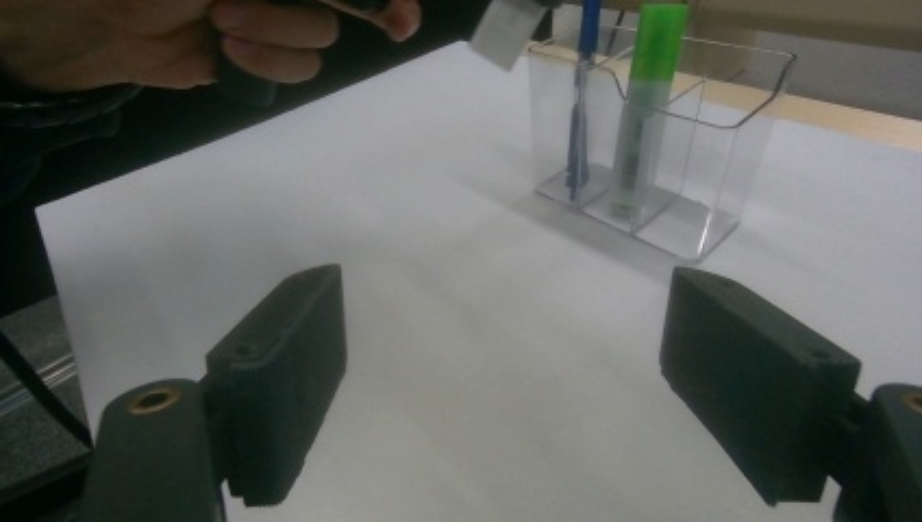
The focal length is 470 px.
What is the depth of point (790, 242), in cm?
27.6
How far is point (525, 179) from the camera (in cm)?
36.0
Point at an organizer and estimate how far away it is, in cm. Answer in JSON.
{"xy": [673, 148], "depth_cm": 24.0}
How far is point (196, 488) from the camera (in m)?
0.05
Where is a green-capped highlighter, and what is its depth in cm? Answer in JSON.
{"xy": [662, 27], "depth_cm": 25.6}
